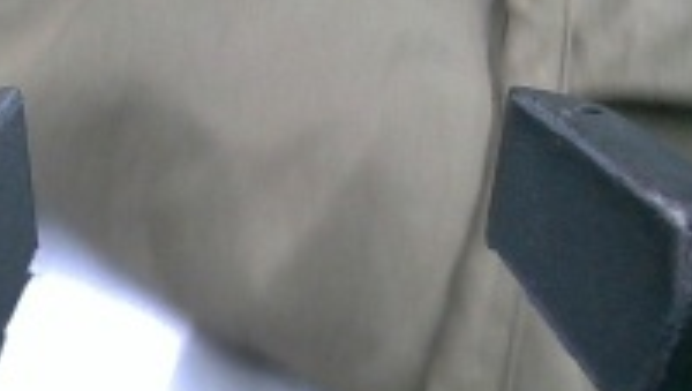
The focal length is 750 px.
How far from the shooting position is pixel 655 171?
0.086 metres

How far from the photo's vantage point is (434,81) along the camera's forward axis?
153 mm

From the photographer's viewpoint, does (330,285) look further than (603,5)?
No

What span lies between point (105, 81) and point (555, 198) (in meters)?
0.089

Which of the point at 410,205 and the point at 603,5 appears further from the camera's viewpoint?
the point at 603,5

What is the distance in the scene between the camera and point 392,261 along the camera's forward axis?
143 millimetres

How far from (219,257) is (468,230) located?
0.047m

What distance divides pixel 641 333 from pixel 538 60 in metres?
0.093

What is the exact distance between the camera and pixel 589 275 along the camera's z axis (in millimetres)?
92

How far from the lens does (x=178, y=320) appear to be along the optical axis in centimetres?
15.6

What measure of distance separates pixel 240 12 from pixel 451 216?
0.059 m

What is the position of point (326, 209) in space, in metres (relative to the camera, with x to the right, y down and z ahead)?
(-0.004, 0.003, 0.145)

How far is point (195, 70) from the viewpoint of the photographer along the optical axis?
0.480 ft

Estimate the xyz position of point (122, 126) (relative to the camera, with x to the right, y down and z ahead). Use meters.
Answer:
(-0.044, -0.014, 0.145)

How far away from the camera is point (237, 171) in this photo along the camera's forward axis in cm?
14.5

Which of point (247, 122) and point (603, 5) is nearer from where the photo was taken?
point (247, 122)

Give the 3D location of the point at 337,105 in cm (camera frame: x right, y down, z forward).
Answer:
(-0.2, -1.8, 14.8)

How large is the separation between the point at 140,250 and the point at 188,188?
0.019m

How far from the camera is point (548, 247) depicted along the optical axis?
9.9 centimetres

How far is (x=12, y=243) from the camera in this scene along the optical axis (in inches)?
3.58
